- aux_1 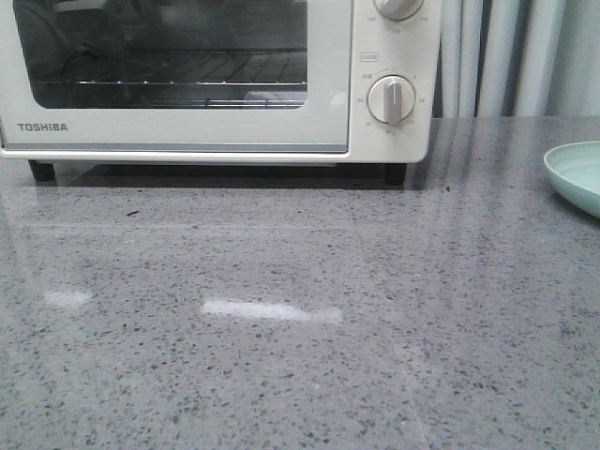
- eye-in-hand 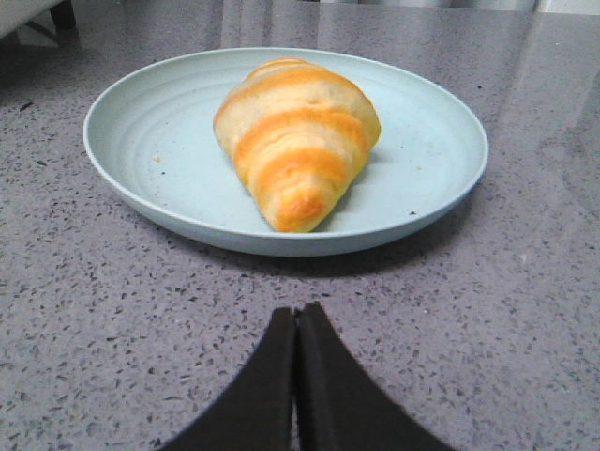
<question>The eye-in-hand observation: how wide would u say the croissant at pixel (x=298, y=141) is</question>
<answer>0.074 metres.</answer>
